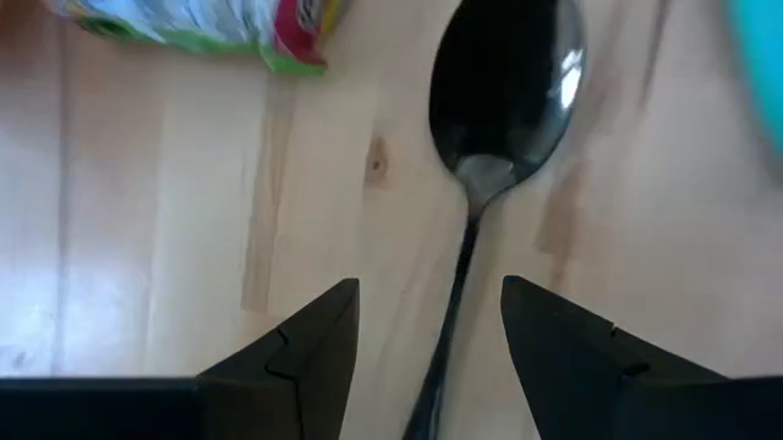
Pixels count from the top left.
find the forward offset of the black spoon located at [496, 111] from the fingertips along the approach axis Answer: 0.032m.
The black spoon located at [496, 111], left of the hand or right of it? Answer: Right.
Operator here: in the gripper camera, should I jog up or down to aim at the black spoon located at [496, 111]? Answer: Up.
